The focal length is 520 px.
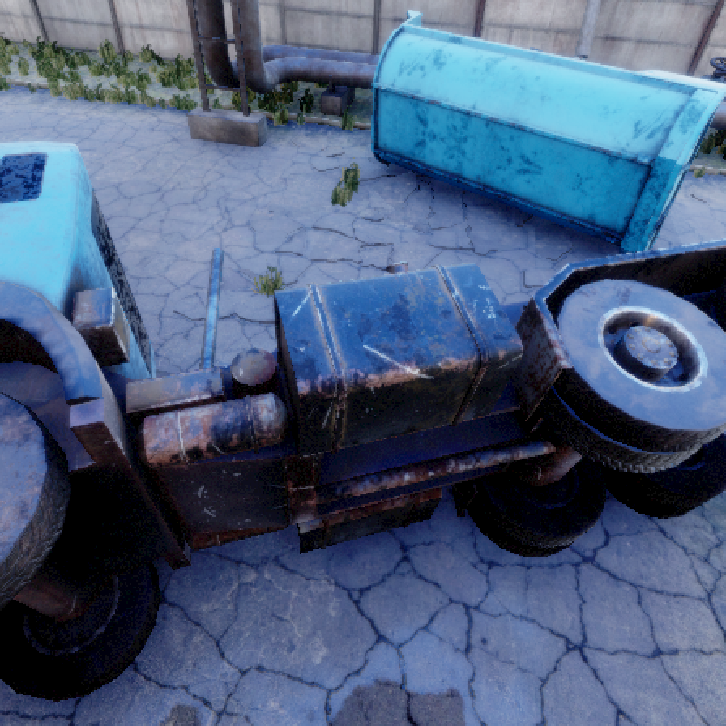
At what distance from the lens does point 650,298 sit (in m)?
3.79

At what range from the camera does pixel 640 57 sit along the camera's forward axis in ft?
44.5

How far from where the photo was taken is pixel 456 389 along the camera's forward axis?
10.8 feet

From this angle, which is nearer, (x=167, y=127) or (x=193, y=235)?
(x=193, y=235)

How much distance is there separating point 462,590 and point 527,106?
23.9 ft

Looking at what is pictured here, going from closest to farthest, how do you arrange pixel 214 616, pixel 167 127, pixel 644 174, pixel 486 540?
pixel 214 616, pixel 486 540, pixel 644 174, pixel 167 127

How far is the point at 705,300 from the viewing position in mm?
4473

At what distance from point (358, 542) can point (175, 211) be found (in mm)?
7300

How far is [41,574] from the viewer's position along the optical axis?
3.58 metres

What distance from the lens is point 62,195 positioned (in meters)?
3.72

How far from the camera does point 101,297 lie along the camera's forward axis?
3.42 meters

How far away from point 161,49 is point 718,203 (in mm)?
16716

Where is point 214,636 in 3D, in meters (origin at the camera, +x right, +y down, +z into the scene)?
(-1.30, 2.36, 4.73)

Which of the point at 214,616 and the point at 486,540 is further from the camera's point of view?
the point at 486,540

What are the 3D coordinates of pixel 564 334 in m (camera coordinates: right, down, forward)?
(1.36, -0.21, 3.52)

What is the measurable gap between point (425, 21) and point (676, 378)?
46.8ft

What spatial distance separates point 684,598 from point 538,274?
5101 mm

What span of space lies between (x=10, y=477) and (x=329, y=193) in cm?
881

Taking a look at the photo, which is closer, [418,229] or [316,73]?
[418,229]

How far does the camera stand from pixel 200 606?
4.89 m

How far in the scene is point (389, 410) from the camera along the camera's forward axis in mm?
3261

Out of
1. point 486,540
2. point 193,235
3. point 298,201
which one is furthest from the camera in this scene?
point 298,201

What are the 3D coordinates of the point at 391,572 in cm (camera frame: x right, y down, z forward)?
(27, 199, 519)
